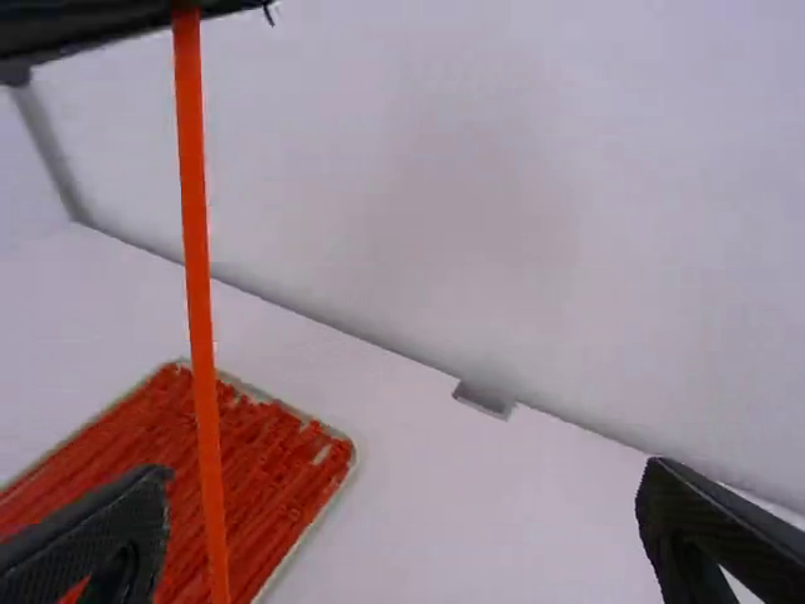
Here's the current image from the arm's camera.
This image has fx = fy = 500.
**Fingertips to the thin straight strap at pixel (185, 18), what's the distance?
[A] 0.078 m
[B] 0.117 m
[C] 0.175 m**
B

